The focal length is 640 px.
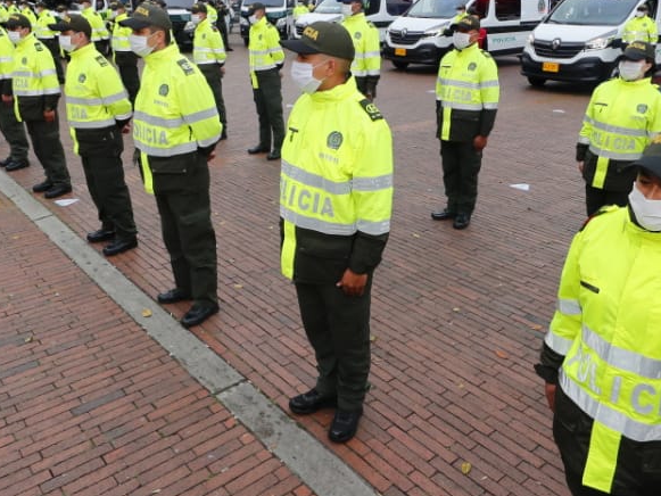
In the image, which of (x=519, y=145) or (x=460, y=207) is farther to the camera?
(x=519, y=145)

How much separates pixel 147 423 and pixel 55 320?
1569 mm

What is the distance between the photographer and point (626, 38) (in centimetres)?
1273

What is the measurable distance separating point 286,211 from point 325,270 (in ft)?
1.21

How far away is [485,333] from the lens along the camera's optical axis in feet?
15.0

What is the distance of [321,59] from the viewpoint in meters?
3.02

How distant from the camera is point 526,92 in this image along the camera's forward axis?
14238 mm

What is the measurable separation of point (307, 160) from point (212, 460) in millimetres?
1687

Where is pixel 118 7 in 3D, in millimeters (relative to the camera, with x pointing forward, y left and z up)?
(15214, 5177, 5921)

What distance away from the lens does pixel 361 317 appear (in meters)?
3.37

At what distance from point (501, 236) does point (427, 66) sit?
1273 centimetres

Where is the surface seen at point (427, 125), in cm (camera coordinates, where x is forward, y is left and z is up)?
(1089, -168, 215)

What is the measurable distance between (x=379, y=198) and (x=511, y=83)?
45.3 ft

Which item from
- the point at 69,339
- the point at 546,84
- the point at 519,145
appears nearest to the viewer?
the point at 69,339

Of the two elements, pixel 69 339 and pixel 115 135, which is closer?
pixel 69 339

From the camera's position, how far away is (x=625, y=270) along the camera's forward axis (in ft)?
6.35

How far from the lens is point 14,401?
3971 mm

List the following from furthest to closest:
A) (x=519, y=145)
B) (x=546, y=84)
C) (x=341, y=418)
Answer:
(x=546, y=84)
(x=519, y=145)
(x=341, y=418)

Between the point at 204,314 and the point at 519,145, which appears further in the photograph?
the point at 519,145

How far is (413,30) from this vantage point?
656 inches

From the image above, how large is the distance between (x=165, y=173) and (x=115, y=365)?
1.35 m

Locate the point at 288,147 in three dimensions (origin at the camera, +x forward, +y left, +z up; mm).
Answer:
(3258, 217, 529)

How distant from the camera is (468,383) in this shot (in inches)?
159
